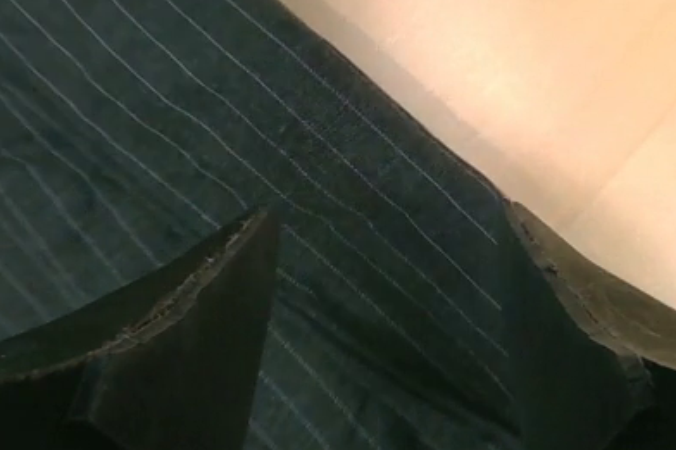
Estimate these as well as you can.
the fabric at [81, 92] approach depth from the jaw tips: 2.8 inches
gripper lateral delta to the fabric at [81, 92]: 4.0 inches to the left
